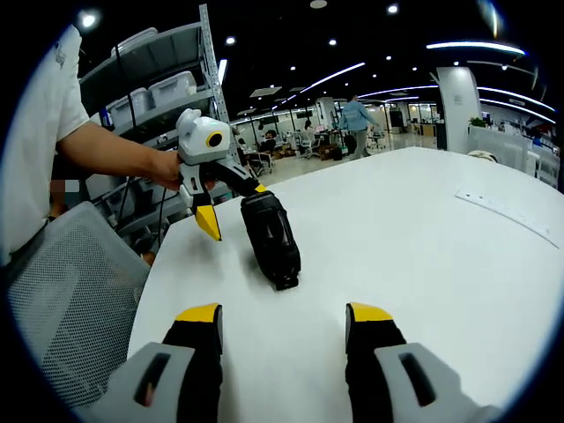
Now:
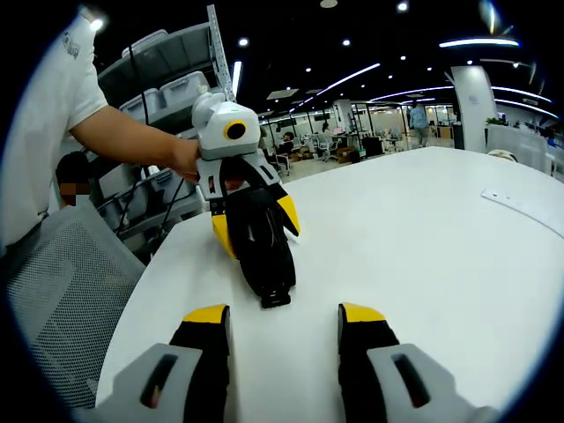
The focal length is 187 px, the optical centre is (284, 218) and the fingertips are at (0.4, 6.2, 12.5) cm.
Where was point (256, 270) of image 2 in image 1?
[270, 263]
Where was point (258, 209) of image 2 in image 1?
[263, 212]
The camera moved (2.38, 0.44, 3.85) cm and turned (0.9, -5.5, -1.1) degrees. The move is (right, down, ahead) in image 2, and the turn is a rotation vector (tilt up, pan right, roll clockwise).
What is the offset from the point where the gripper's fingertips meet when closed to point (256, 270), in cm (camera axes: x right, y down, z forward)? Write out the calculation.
In image 1: (270, 263)
Lens distortion: small
Corrected for the turn = (270, 263) rotated by (-0.9, 5.5, 1.1) degrees = (287, 266)
Shift in x = 287 - 256 = 31 px
Pixels from centre = 287 - 284 = 3 px
Depth = (focal length * move right - pixels from centre * move ahead) / shift = (187 * 2.38 - 3 * 3.85) / 31 = (445.06 - 11.55) / 31 = 433.51 / 31 = 14.0 cm
Right of the camera: about -2.2 cm
Down from the camera: about 4.1 cm
Offset = (right, down, depth) - fingertips = (-2.2, 4.1, 14.0) - (0.4, 6.2, 12.5) = (-2.6, -2.1, 1.5) cm
Would closing now pinch that exact spot? no
